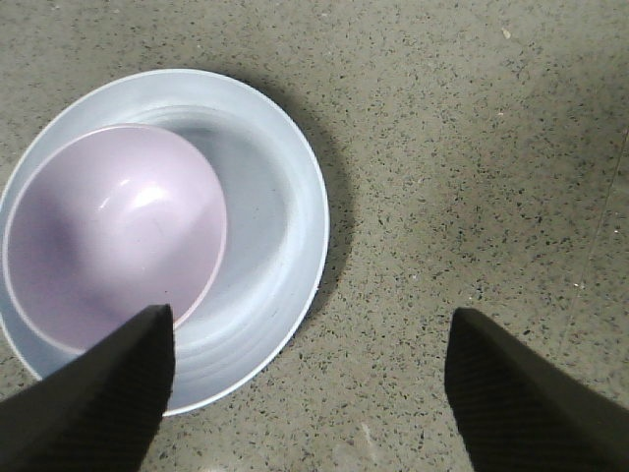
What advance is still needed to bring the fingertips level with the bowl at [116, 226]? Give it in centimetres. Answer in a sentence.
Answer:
Measured along the approach axis, the fingertips are short of the bowl at [116, 226] by 20.5 cm.
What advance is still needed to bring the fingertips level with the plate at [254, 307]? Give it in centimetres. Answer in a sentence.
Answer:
Measured along the approach axis, the fingertips are short of the plate at [254, 307] by 16.5 cm.
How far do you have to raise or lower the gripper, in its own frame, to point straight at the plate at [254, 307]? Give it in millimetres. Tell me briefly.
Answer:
Shift 92 mm down.
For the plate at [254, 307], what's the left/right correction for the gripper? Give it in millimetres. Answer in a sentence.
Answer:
The side-to-side move that centers the gripper on the plate at [254, 307] is 38 mm to the left.
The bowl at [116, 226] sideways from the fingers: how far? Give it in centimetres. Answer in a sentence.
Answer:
To line the gripper up with the bowl at [116, 226], it needs to move 13.3 cm to the left.
